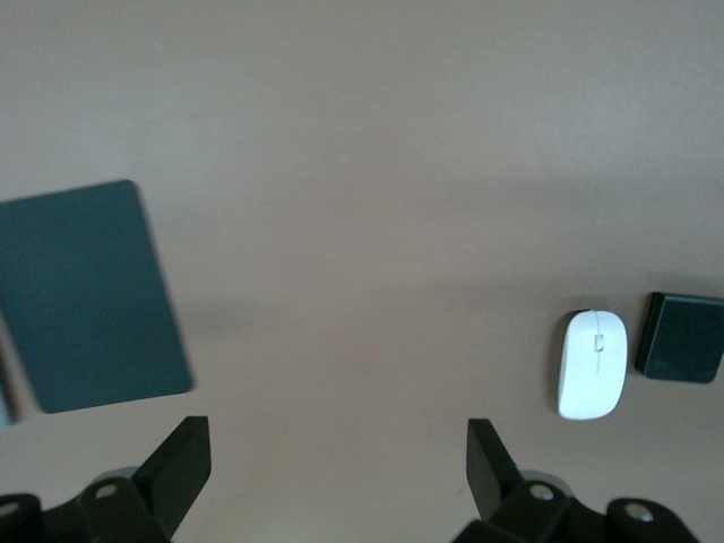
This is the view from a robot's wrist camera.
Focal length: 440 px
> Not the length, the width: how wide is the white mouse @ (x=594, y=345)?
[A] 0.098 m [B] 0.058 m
B
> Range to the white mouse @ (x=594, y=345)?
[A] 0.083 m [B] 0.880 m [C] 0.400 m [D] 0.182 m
C
